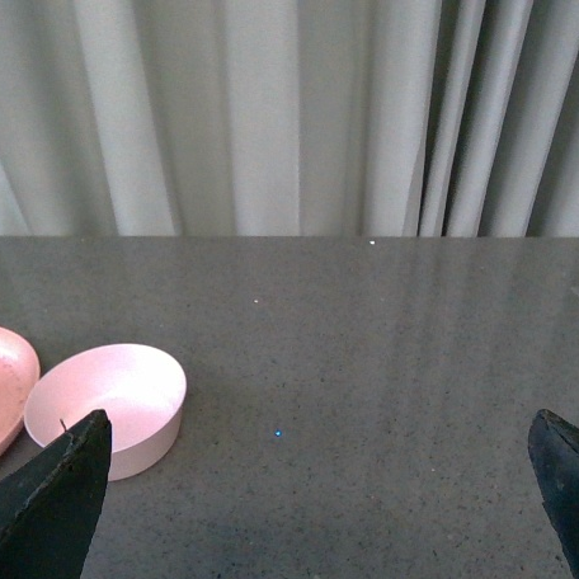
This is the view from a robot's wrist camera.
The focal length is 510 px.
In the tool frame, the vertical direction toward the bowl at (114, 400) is down.
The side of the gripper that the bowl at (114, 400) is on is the left.
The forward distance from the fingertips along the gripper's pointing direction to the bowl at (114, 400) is 0.259 metres.
